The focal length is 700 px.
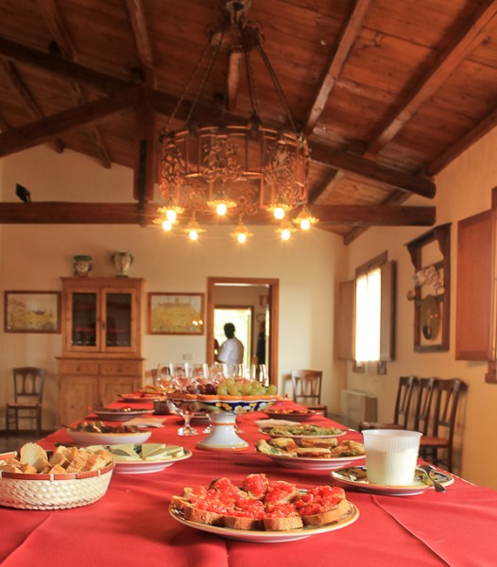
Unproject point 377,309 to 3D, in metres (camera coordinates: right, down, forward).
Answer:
(1.41, 0.28, 7.66)

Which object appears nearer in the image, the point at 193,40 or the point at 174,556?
the point at 174,556

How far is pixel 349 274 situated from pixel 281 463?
723 cm

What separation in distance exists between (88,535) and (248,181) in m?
3.54

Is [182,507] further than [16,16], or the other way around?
[16,16]

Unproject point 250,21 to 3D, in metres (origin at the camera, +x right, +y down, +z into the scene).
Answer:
(0.01, -1.63, 4.36)

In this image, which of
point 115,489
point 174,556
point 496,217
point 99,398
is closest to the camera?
point 174,556

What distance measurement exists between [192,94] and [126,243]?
9.23ft

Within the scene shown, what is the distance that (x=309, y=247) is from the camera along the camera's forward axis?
900 cm

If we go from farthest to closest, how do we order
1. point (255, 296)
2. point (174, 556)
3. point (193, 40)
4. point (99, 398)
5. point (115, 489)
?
point (255, 296) > point (99, 398) > point (193, 40) > point (115, 489) > point (174, 556)

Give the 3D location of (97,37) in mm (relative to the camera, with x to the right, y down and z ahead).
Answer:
(-1289, -2106, 5988)

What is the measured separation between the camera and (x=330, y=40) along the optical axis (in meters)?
4.62

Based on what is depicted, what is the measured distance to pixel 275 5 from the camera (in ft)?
14.7

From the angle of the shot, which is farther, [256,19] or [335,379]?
[335,379]

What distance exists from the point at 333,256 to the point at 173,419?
19.8 feet

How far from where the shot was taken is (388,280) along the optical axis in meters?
6.93

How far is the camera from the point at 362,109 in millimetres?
5352

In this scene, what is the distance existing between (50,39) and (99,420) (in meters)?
4.36

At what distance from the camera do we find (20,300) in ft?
28.4

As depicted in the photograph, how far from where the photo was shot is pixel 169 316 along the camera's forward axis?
8.70 meters

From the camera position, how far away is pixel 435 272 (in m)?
5.56

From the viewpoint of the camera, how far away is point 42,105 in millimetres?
7977

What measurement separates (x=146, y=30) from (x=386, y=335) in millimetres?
3604
